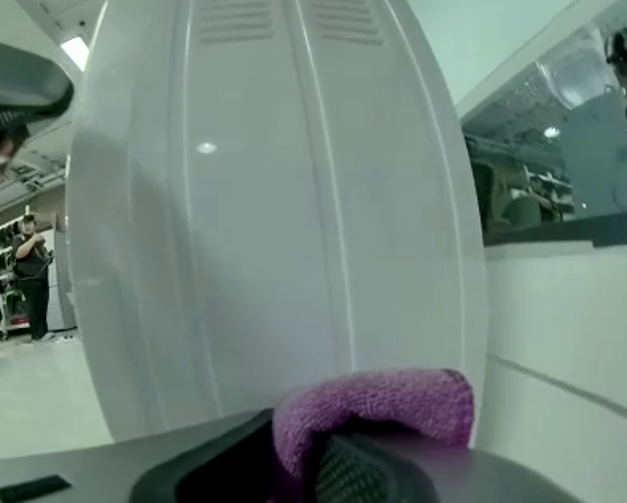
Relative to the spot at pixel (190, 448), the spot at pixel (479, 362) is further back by 9.2 cm.
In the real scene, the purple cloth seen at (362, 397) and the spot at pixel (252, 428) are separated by 4.6 cm, point to point.
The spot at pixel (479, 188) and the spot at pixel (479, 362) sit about 183.6 cm from each other.
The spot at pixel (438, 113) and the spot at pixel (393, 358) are 17.1 cm apart.
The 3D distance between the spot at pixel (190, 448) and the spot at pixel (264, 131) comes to 15.2 cm.
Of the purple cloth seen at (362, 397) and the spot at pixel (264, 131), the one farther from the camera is the spot at pixel (264, 131).
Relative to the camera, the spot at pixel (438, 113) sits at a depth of 15.8 cm.
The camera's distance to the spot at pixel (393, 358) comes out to 13.4 cm.
